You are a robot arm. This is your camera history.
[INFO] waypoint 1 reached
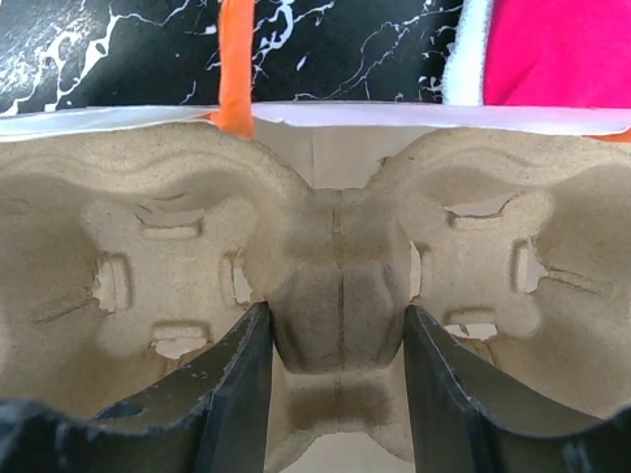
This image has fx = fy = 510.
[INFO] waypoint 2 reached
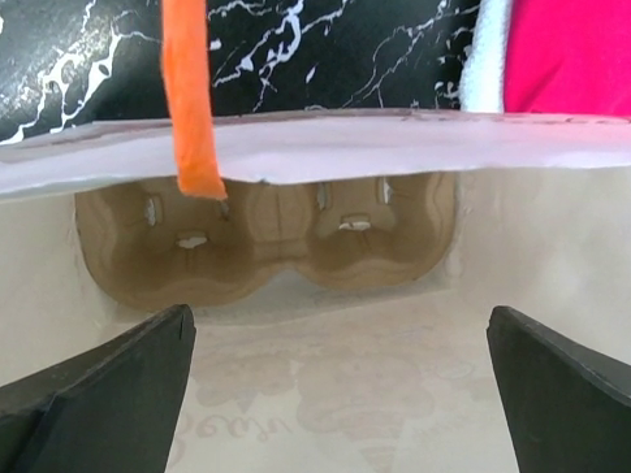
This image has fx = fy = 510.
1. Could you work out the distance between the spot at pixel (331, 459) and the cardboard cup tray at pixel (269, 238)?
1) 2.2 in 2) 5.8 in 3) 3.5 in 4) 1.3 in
2
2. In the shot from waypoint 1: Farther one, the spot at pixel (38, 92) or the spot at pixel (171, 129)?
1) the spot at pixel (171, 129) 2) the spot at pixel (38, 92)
2
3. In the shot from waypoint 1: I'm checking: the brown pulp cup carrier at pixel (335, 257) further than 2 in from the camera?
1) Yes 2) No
1
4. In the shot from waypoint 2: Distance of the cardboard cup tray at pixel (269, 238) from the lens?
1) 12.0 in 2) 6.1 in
1
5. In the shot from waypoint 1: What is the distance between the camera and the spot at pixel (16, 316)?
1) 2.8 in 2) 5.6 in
2
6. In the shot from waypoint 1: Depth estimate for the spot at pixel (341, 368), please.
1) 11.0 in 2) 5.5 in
2
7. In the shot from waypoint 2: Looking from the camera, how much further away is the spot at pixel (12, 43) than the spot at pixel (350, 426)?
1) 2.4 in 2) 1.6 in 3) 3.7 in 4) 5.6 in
3
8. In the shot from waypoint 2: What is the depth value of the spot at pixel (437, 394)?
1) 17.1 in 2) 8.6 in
2
